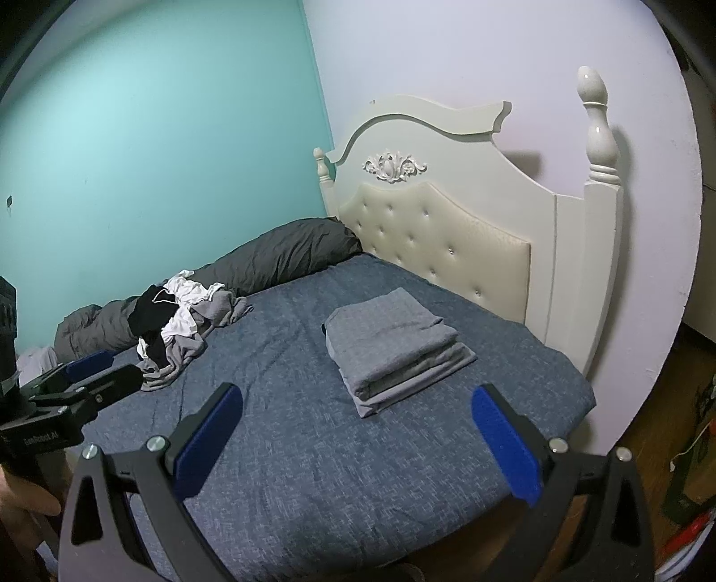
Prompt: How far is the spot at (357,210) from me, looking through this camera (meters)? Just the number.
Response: 1.138

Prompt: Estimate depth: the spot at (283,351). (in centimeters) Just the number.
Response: 76.7

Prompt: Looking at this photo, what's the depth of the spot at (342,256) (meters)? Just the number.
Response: 1.209

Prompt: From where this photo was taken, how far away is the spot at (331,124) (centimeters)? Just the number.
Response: 130.1

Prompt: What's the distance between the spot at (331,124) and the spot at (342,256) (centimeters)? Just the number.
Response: 81.3

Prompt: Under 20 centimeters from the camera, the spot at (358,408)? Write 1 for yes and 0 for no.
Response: 0

